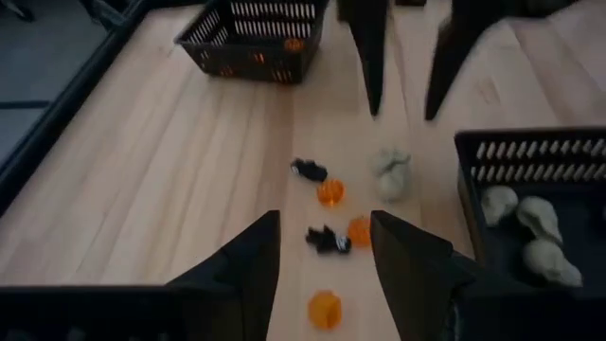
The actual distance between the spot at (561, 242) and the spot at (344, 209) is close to 15 centimeters.
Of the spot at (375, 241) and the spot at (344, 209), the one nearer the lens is the spot at (375, 241).
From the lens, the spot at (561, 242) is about 21 centimeters away.
